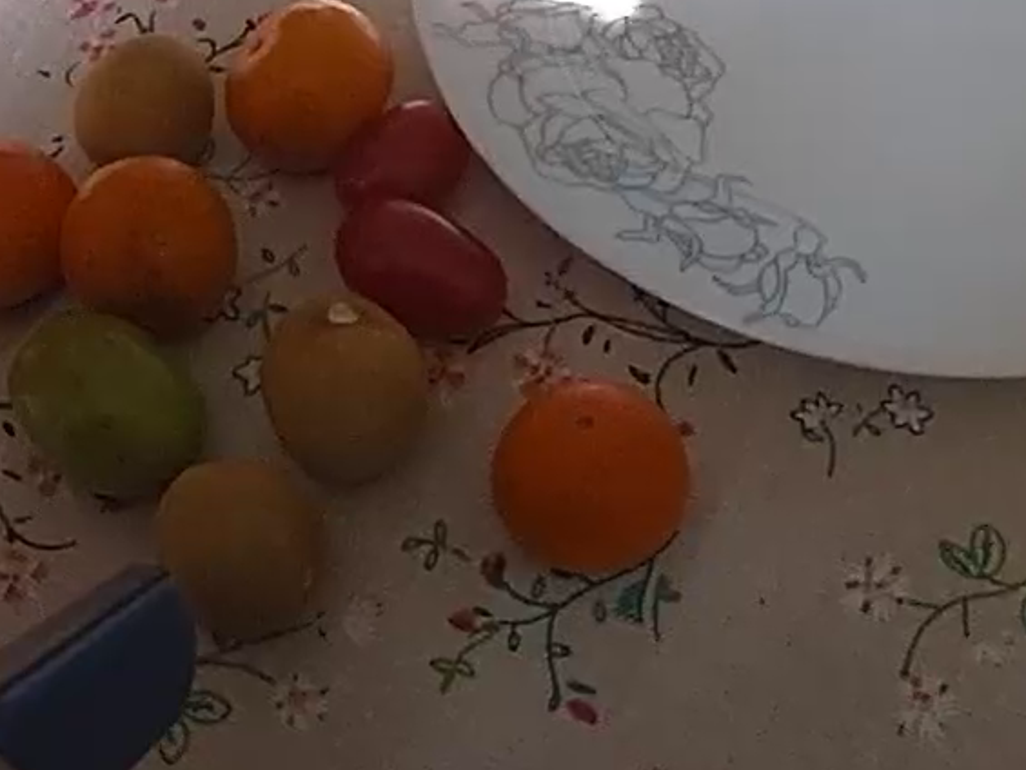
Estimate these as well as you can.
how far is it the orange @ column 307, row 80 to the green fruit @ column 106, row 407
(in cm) 7.2 centimeters
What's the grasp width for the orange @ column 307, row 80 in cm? 3.3 centimeters
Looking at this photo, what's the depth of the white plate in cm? 26.8 centimeters
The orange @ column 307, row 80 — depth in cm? 24.0 centimeters
